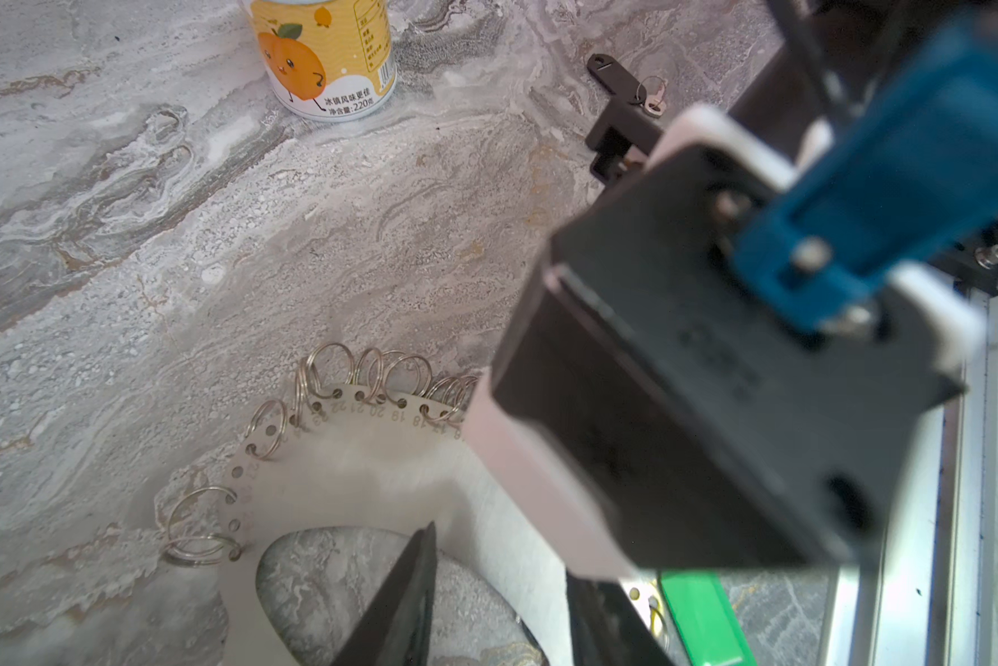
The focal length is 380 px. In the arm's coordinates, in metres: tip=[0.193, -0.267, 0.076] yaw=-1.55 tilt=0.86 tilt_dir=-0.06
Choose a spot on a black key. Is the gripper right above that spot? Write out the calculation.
Black key: pixel (615, 69)
Going straight down, the gripper lands at: (483, 529)
Error right in the picture ≈ 0.086 m
Error up in the picture ≈ 0.260 m
Picture right, in the arm's axes = (cos(yaw), sin(yaw)) = (cos(-1.55), sin(-1.55)) = (0.021, -1.000)
Picture up, in the arm's axes = (-sin(yaw), cos(yaw)) = (1.000, 0.021)
Move = error right * picture right + error up * picture up = 0.086 * (0.021, -1.000) + 0.260 * (1.000, 0.021) = (0.262, -0.081) m
Target = tip + move = (0.193, -0.267) + (0.262, -0.081) = (0.455, -0.348) m
Length of the move = sqrt(0.262^2 + (-0.081)^2) = 0.274 m
Lined up (within 0.02 m)? 0.274 >= 0.02, so no
